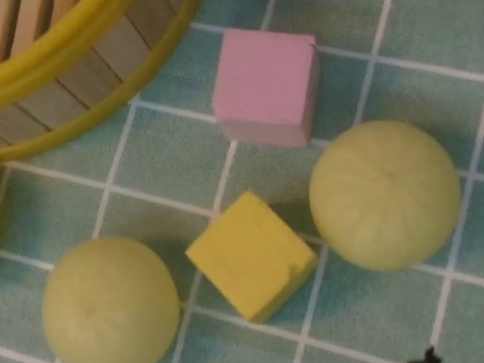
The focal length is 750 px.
In this image, the depth of the yellow-green bun at (385,195) is roughly 26.2 centimetres.
